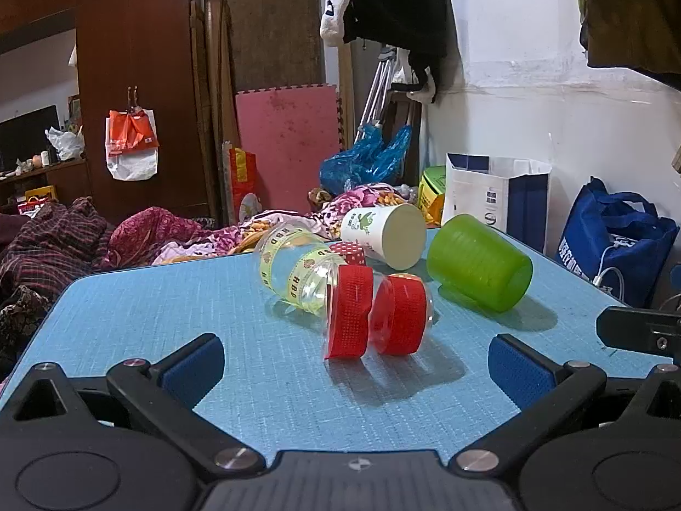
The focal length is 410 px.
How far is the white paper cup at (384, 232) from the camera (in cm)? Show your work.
Physical size ≈ 6.1 cm
Edge pixels: (373, 253), (401, 203)
Apparent size = √((401 − 373)² + (253 − 203)²) = 57 px
Distance from the camera = focal length × physical size / apparent size = 410 × 6.1 / 57 = 43.9 cm
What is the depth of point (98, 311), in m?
0.368
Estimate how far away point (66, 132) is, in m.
2.172
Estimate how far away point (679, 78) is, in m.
0.426
